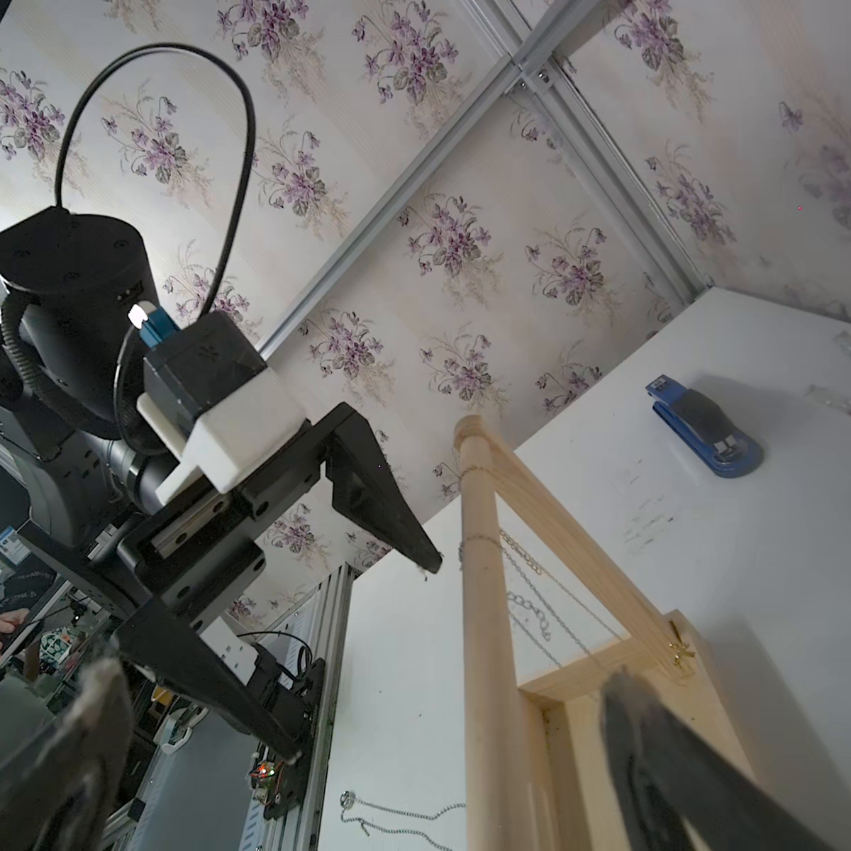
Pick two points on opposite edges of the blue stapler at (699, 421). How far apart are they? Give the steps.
True span: about 13.3 cm
Edges: (656, 378), (749, 472)
Apparent span = sqrt((749 - 656)^2 + (472 - 378)^2) = 132 px
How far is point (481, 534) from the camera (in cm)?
21.8
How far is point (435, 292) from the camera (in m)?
0.76
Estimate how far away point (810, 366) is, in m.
0.44
